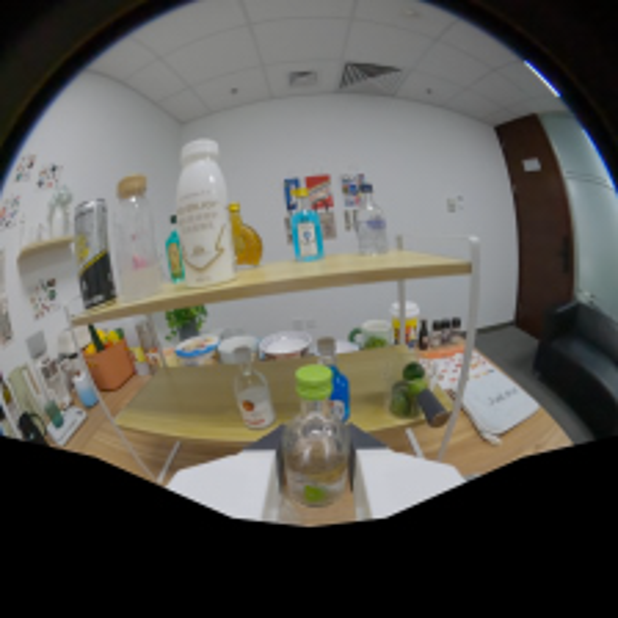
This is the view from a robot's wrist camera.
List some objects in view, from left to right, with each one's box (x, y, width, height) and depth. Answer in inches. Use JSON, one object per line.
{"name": "glass bottle with cork", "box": [113, 174, 47, 127], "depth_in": 7.8}
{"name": "green glass bottle", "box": [166, 215, 19, 69], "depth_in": 11.5}
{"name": "white plastic bottle", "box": [177, 141, 58, 146], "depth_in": 7.2}
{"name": "white bowl", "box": [218, 337, 41, 27], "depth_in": 26.2}
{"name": "amber glass bottle", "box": [229, 201, 33, 64], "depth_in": 11.8}
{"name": "clear bottle with white label", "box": [235, 348, 41, 82], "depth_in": 9.3}
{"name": "white bowl", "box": [259, 331, 53, 28], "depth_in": 27.6}
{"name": "small blue bottle", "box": [290, 188, 33, 74], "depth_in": 11.2}
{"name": "white bowl", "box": [309, 339, 50, 17], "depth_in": 27.5}
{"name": "small blue bottle", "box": [317, 337, 33, 85], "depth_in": 9.2}

